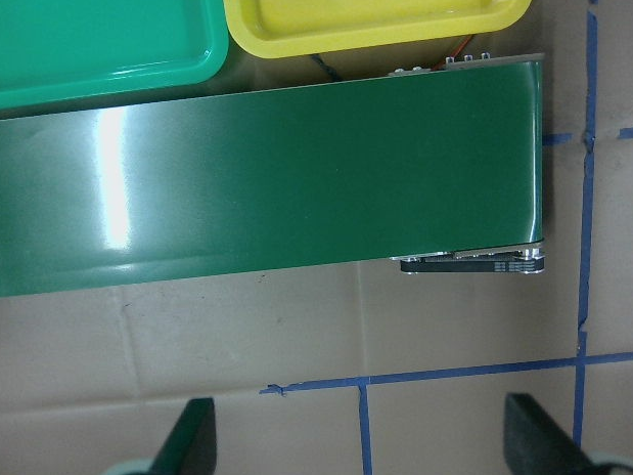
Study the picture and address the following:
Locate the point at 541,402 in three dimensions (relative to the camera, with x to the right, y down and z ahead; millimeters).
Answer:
(249, 183, 523)

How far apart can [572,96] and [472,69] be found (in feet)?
0.464

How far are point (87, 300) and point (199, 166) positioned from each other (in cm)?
21.6

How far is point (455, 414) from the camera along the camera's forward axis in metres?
0.527

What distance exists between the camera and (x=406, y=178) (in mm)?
391

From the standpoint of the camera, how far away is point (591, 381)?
1.697 feet

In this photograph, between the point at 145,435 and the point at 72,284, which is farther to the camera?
the point at 145,435

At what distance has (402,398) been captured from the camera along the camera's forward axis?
0.523 metres

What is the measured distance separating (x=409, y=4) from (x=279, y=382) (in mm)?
398

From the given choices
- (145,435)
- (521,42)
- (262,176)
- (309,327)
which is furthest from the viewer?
(145,435)

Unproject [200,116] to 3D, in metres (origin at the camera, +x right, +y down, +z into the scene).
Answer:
(-0.092, -0.097, 0.380)

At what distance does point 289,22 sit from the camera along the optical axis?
42.7 centimetres

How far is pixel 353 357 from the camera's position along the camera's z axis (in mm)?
511

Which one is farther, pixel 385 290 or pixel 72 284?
pixel 385 290

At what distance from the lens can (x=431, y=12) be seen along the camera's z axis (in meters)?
0.425

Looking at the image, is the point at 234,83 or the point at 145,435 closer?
the point at 234,83

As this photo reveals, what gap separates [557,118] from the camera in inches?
17.69

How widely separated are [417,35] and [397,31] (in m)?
0.018

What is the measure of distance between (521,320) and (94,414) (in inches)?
18.66

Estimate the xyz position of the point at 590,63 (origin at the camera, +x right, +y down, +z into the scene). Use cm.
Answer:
(25.5, -16.2, 43.7)

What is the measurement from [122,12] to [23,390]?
1.337 feet

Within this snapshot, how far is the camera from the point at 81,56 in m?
0.435

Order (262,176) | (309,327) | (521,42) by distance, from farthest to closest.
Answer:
(309,327) > (521,42) > (262,176)
